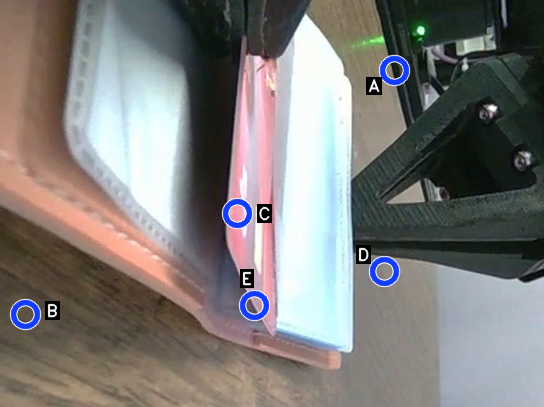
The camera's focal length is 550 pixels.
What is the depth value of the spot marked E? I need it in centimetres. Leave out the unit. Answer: 11
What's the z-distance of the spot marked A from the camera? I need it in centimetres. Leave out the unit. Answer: 44
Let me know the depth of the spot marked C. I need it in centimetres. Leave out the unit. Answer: 9
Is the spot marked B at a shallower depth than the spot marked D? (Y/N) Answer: Y
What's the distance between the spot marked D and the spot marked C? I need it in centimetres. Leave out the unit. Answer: 22
